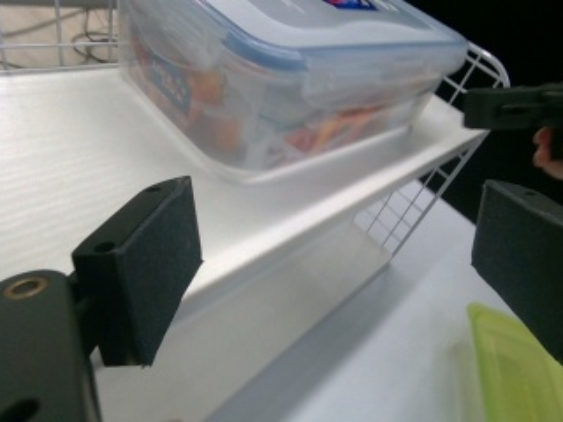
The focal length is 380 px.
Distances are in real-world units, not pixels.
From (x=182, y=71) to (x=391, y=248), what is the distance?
0.38m

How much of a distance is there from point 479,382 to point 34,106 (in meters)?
0.38

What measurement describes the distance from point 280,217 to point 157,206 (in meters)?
0.10

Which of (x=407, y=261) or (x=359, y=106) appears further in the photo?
(x=407, y=261)

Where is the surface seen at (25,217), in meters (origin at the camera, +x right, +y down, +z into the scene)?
(-0.091, 0.002, 0.143)

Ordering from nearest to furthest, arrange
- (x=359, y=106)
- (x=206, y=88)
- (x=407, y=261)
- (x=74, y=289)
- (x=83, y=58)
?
(x=74, y=289), (x=206, y=88), (x=359, y=106), (x=407, y=261), (x=83, y=58)

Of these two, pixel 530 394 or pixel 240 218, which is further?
pixel 530 394

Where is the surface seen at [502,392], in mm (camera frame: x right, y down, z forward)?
(201, 166, 330)

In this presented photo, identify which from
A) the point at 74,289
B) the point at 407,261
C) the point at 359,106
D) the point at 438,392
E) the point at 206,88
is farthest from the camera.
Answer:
the point at 407,261

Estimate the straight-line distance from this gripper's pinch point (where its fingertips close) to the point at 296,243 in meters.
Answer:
0.07

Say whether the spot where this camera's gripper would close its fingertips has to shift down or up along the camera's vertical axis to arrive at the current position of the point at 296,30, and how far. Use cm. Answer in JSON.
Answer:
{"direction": "up", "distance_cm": 7.1}

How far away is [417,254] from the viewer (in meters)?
0.50

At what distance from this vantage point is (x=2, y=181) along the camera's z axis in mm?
151

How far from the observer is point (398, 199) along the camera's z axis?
1.845 ft

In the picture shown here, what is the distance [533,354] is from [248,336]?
0.29 meters

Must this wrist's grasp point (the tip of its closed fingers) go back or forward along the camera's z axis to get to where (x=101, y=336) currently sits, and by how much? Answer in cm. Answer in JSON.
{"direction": "back", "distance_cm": 3.2}

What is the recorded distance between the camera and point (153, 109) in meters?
0.21

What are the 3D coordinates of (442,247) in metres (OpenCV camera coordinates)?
(0.228, 0.051, 0.523)

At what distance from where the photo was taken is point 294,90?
0.16 m

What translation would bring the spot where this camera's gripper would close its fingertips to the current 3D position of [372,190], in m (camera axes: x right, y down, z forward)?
(0.038, -0.007, 0.107)

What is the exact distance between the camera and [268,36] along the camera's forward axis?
0.15 metres

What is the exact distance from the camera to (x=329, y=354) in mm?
359

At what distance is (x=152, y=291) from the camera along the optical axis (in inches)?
3.20

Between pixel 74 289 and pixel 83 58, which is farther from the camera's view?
pixel 83 58

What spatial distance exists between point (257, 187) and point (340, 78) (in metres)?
0.06

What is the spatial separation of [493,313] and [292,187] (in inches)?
12.34

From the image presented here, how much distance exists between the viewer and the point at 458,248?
53.0cm
